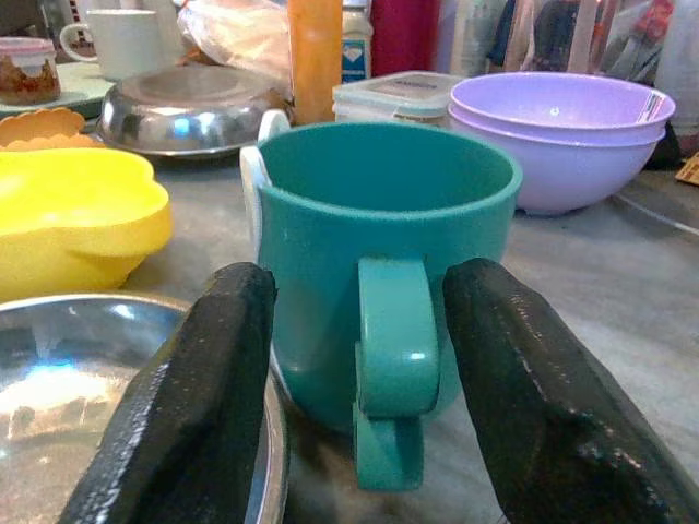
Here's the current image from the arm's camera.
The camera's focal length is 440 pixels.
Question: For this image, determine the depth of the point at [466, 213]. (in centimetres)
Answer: Approximately 9.9 cm

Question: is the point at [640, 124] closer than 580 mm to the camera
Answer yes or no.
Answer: Yes

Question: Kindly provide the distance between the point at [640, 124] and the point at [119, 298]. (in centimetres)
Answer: Approximately 27.2 cm

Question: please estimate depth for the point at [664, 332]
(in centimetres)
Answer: Approximately 20.1 cm

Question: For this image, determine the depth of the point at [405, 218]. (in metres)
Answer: Approximately 0.094 m

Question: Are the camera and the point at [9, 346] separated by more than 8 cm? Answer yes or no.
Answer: Yes

